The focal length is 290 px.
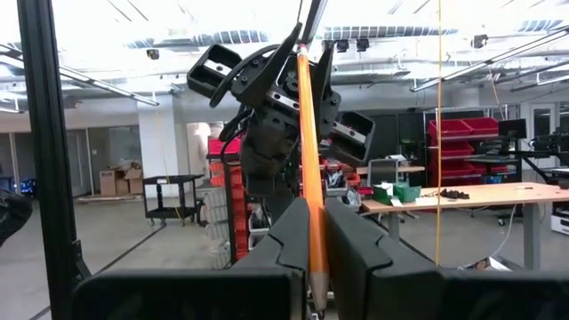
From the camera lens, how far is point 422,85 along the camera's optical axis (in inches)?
192.75

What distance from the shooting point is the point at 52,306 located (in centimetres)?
46.0

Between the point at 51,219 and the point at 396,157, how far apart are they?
465.7cm

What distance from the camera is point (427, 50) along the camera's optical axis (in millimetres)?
4550

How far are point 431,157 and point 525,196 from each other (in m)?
2.399

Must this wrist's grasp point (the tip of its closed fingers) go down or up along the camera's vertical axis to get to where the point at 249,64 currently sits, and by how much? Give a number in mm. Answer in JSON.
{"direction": "up", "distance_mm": 108}

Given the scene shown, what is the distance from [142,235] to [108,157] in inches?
72.70

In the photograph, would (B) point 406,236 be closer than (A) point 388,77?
Yes

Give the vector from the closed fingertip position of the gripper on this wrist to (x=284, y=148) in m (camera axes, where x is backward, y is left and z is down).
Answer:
(-0.194, 0.011, -0.032)

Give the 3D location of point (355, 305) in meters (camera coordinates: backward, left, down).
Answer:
(-0.067, -0.016, 0.034)

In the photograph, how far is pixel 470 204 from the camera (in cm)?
208.9

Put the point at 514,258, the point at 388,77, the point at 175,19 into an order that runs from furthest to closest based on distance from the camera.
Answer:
the point at 388,77
the point at 175,19
the point at 514,258

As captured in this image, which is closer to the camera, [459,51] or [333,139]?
[333,139]

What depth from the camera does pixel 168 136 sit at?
4822 millimetres

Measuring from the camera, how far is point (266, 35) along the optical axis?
3.579 metres

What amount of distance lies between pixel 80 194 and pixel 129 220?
1.054m

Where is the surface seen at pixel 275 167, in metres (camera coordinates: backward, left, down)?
(-0.338, 0.012, 0.007)

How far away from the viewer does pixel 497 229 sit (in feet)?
11.693

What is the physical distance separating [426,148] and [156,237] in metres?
4.247

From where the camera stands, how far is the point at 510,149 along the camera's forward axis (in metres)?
3.958

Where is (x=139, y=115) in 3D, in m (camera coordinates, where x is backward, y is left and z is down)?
(-4.809, 2.458, -0.786)

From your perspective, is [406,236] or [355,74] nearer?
[406,236]

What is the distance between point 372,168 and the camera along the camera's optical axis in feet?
13.989

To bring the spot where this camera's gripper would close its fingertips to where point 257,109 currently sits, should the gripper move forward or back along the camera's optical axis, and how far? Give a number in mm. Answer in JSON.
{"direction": "forward", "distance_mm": 165}

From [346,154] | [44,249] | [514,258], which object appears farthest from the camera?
[514,258]

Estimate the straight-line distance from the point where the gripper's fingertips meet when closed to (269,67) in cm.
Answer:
15.4

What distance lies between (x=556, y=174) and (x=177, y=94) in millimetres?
5369
